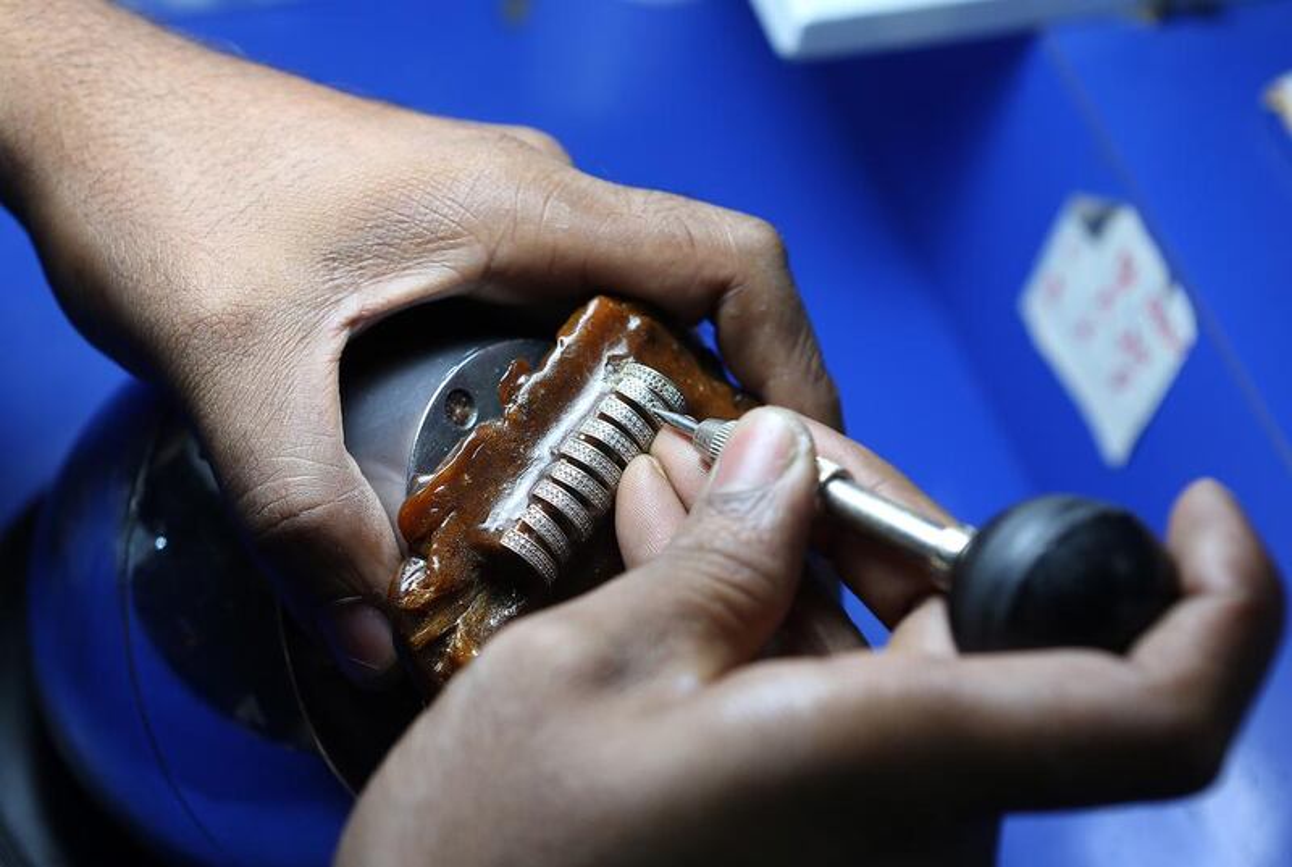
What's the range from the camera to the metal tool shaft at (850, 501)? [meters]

0.345 m

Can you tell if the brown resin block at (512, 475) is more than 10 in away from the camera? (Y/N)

Y

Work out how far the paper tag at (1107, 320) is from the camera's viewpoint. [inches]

22.0 in

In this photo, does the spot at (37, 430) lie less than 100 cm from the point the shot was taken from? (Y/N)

Y

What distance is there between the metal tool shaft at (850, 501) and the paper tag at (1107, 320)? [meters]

0.237 m

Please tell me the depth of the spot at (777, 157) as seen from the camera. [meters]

0.618 m

